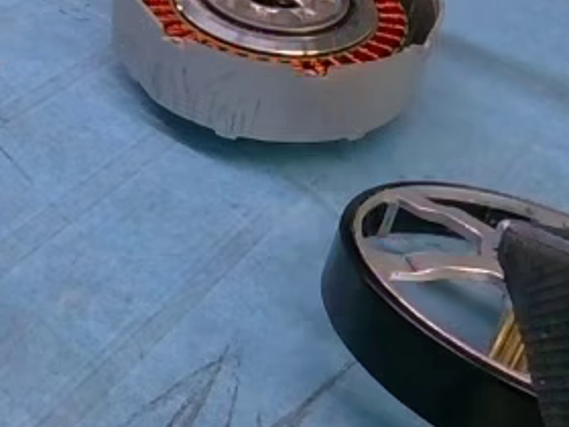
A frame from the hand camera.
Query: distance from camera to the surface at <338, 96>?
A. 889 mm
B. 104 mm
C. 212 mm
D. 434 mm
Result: C. 212 mm
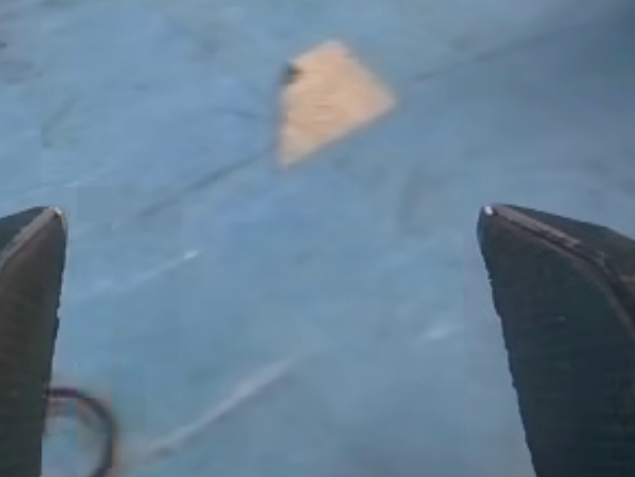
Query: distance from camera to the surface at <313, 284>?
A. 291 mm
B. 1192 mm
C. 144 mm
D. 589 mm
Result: C. 144 mm
